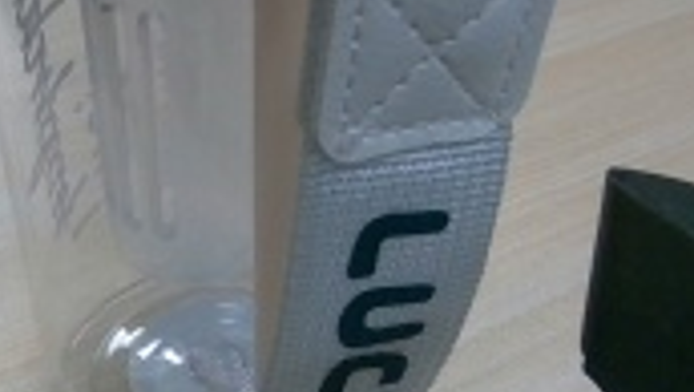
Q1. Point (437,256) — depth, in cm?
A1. 10.6 centimetres, roughly.

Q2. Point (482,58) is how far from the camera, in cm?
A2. Roughly 9.3 centimetres.

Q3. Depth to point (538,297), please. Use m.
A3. Close to 0.229 metres.

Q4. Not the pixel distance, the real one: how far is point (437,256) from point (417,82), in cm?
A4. Close to 2.4 centimetres.

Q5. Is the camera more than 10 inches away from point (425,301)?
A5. No

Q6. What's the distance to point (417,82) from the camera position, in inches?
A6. Roughly 3.6 inches.

